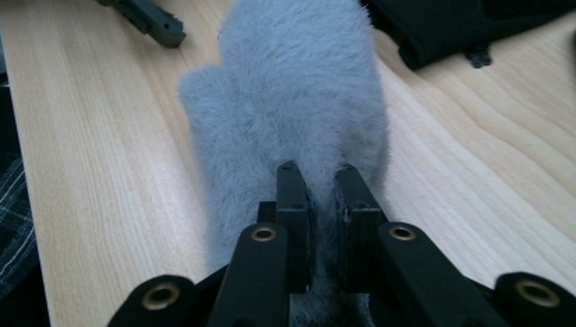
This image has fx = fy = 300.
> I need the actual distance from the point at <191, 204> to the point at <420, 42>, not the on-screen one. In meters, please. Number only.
0.150
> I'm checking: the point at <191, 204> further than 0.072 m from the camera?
yes
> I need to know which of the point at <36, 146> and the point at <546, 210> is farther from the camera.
point at <36, 146>
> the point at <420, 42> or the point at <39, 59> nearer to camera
point at <420, 42>
